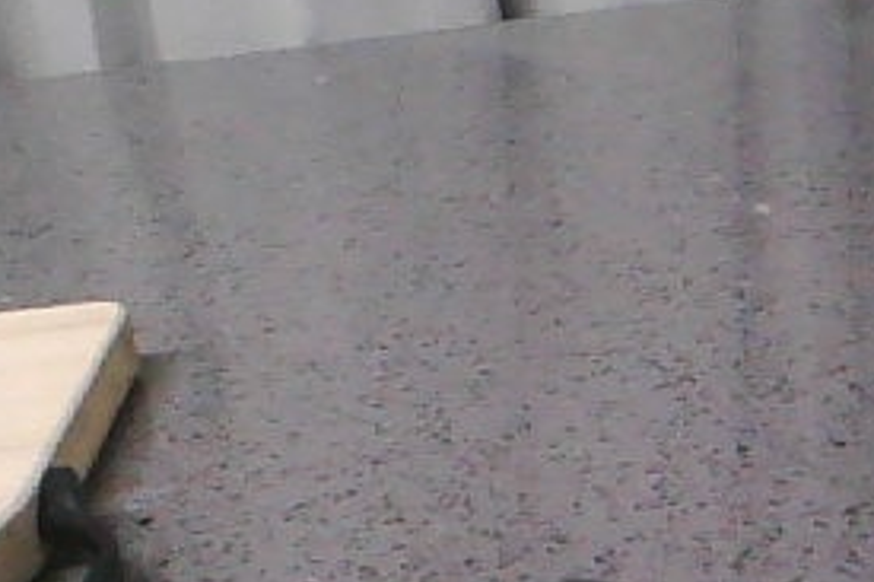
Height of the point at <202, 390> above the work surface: 0.000 metres
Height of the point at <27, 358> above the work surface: 0.018 metres
